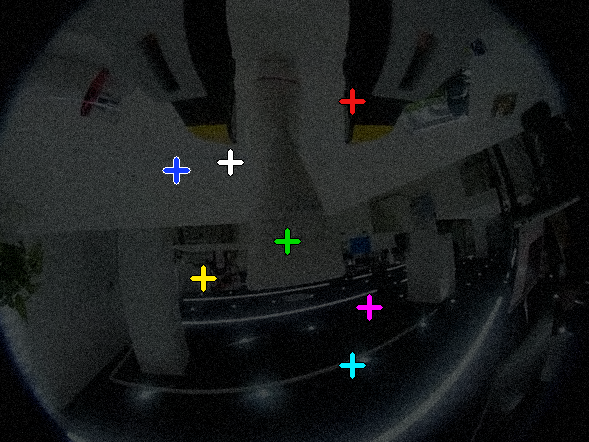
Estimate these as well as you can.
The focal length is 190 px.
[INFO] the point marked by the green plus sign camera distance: 104 mm.
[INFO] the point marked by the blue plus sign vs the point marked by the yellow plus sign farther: The point marked by the yellow plus sign.
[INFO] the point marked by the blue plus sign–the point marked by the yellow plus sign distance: 5144 mm.
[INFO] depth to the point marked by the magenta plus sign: 4641 mm.
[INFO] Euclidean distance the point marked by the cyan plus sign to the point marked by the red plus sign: 3363 mm.
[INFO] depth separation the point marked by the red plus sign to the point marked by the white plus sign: 245 mm.
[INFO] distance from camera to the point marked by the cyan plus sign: 2394 mm.
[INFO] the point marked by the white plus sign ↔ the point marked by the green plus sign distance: 262 mm.
